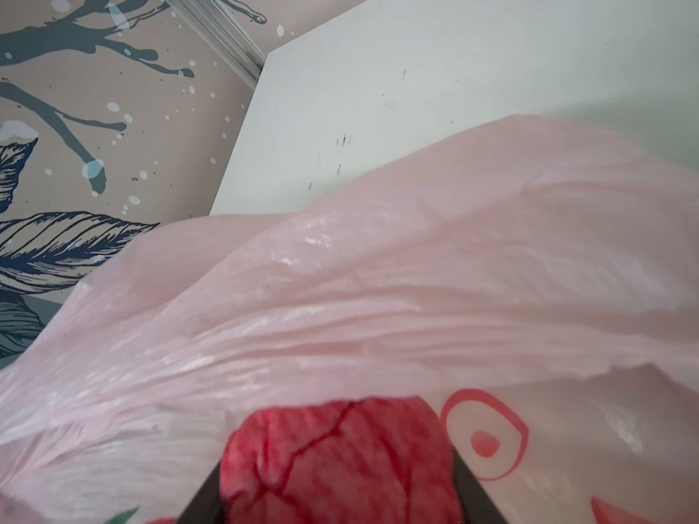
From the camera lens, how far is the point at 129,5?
47.5 cm

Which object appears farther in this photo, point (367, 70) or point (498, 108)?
point (367, 70)

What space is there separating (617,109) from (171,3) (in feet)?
1.981

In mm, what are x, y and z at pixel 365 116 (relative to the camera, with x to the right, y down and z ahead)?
(17, -152, 380)

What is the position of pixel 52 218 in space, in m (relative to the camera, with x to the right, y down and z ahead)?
(-0.376, -0.051, 0.416)

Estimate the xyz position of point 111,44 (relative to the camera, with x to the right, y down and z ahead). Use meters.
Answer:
(-0.329, -0.281, 0.461)

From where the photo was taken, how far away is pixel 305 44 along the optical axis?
1.698 feet

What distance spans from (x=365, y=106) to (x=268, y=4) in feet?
0.944

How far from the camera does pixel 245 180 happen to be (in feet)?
1.574

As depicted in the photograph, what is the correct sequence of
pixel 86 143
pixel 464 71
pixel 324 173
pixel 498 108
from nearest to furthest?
pixel 498 108
pixel 464 71
pixel 324 173
pixel 86 143

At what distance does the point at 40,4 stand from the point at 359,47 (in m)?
0.389

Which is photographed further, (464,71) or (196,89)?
(196,89)

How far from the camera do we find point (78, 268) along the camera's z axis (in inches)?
17.23

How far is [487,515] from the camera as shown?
6.8cm

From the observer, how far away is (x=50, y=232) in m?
0.414

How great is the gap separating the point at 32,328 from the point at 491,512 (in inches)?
21.12

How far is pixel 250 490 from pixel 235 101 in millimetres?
656

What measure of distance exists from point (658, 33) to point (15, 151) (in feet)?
2.042

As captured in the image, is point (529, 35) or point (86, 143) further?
point (86, 143)

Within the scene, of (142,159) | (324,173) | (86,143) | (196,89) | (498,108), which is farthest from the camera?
(196,89)

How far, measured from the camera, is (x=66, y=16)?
423 millimetres

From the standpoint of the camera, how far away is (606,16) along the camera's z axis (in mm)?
261

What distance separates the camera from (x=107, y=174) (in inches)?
18.16
